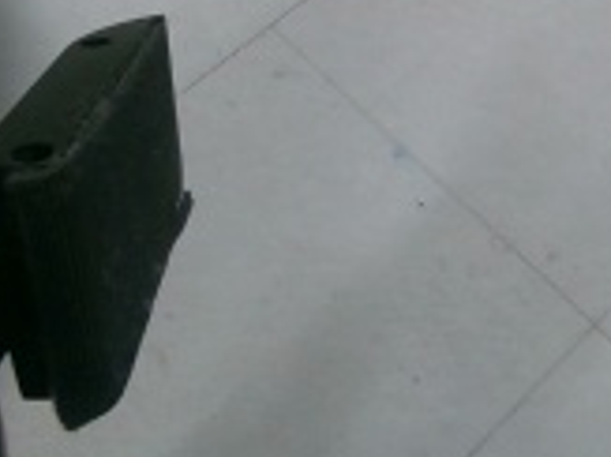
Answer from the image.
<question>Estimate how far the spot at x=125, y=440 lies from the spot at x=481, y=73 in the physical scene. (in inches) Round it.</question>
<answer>distance from the spot at x=481, y=73 to the spot at x=125, y=440 is roughly 4 inches</answer>
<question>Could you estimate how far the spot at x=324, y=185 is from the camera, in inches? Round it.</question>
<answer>From where the picture was taken, the spot at x=324, y=185 is about 6 inches away.</answer>
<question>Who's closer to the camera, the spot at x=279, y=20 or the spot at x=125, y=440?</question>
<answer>Of the spot at x=125, y=440 and the spot at x=279, y=20, the one nearer the lens is the spot at x=125, y=440.</answer>
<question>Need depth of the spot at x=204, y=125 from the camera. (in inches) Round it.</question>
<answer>The camera sees the spot at x=204, y=125 at a depth of 7 inches.</answer>
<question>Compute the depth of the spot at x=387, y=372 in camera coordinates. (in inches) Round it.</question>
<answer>The distance between the camera and the spot at x=387, y=372 comes out to 6 inches.</answer>
